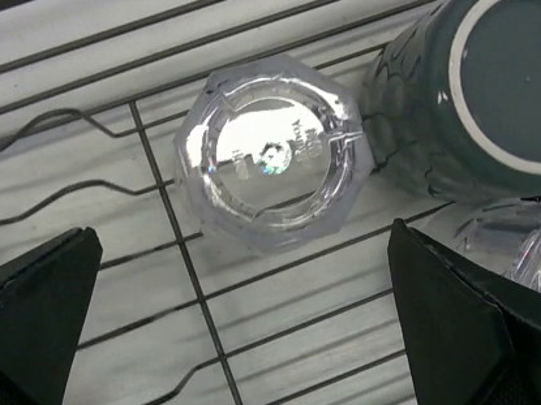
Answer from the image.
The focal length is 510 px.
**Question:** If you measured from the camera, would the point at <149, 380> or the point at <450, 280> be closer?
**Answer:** point at <450, 280>

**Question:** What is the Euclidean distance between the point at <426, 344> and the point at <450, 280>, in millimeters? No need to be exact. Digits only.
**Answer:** 23

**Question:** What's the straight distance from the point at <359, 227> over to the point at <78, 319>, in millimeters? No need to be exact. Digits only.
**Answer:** 176

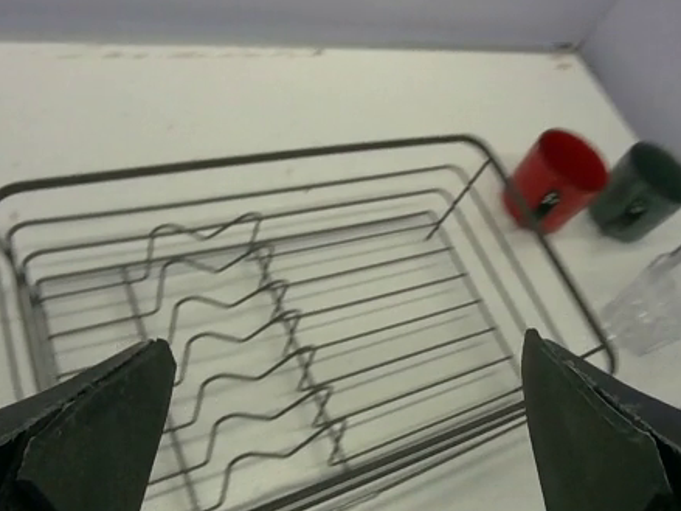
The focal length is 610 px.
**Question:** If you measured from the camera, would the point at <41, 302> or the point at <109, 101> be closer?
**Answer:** point at <41, 302>

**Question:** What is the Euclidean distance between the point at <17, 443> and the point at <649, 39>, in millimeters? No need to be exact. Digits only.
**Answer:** 984

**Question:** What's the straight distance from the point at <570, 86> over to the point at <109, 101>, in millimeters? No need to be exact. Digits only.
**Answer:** 634

